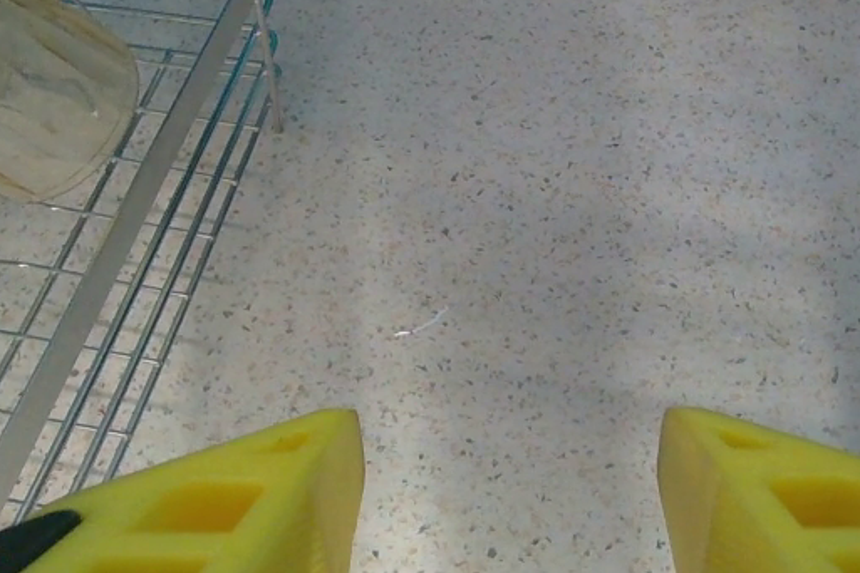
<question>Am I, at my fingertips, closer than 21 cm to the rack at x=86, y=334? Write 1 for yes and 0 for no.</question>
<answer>1</answer>
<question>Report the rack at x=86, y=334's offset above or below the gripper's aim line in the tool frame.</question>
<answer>5.2 cm down</answer>
